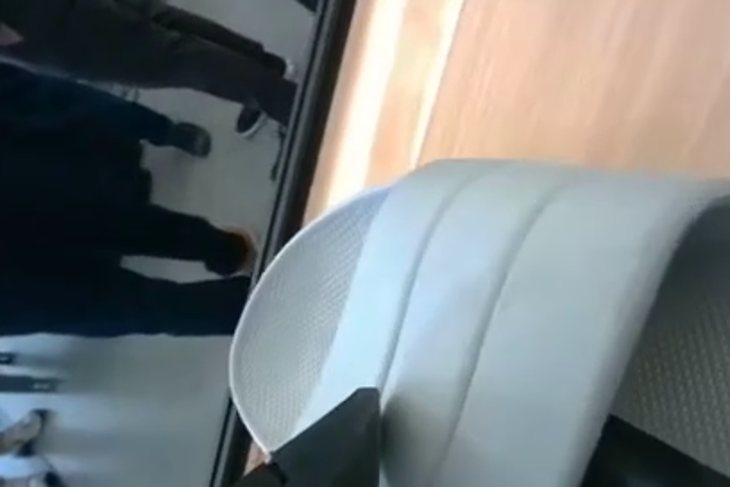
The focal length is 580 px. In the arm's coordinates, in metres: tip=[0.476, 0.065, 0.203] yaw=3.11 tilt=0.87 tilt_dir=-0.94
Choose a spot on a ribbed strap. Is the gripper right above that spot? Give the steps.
Ribbed strap: pixel (444, 326)
Where the gripper would land: (466, 414)
Gap right in the image ≈ 0.007 m, ignoring height (the point only appears left of the landing spot because of the viewpoint)
Gap up in the image ≈ 0.012 m
Image right, in the arm's axes = (cos(yaw), sin(yaw)) = (cos(3.11), sin(3.11)) = (-1.000, 0.032)
Image up, in the arm's axes = (-sin(yaw), cos(yaw)) = (-0.032, -1.000)
Move = gap right · image right + gap up · image up = 0.007 · (-1.000, 0.032) + 0.012 · (-0.032, -1.000) = (-0.007, -0.012) m
Target = tip + move = (0.476, 0.065) + (-0.007, -0.012) = (0.469, 0.053) m
Length of the move = √((-0.007)² + (-0.012)²) = 0.014 m
Lined up (within 0.02 m)? 0.014 < 0.02, so yes
